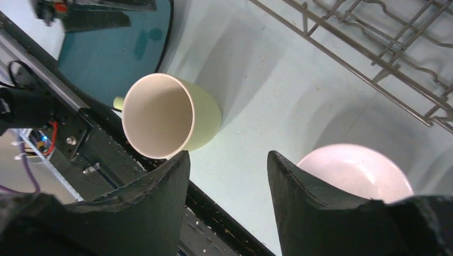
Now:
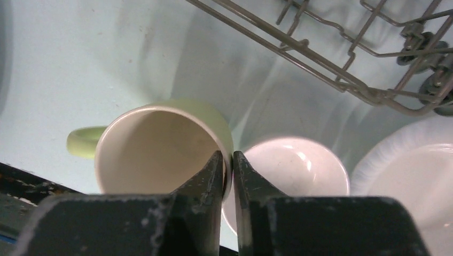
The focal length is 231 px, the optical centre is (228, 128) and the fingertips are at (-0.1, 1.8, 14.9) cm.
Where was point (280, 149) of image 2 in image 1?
[342, 164]
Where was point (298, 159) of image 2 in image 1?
[365, 180]
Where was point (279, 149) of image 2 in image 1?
[341, 164]
